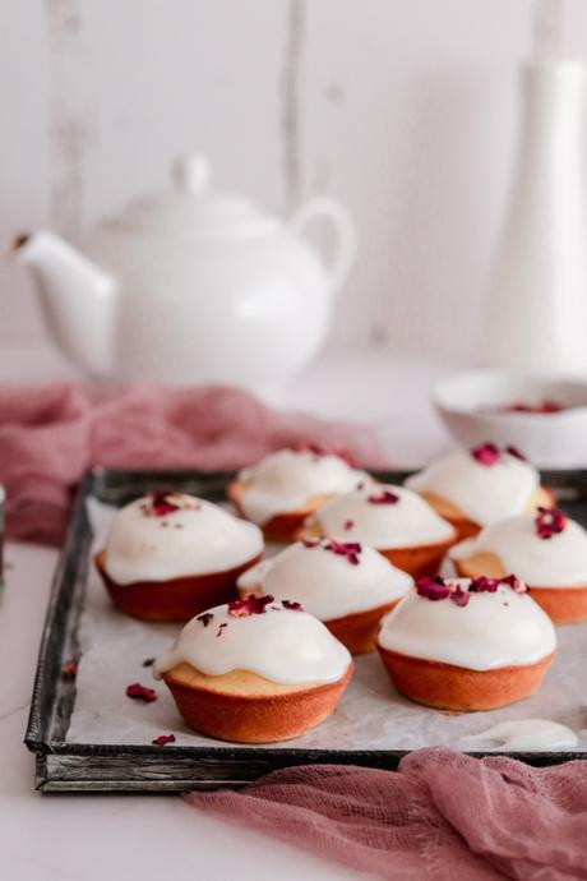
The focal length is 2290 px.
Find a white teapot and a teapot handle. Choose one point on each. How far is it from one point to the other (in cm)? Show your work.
White teapot: at (193, 286), depth: about 142.8 cm
Teapot handle: at (341, 234), depth: about 153.0 cm
Gap in the image plane: about 10.3 cm
Depth gap = 153.0 - 142.8 = 10.2 cm
Distance = sqrt(gap in the image plane^2 + depth gap^2) = sqrt(10.3^2 + 10.2^2) = 14.5 cm
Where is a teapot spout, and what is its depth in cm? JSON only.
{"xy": [73, 299], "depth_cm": 142.7}
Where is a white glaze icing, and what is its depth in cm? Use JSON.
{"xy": [260, 646], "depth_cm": 100.0}
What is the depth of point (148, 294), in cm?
142.4
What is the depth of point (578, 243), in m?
1.50
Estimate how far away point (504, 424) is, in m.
1.29
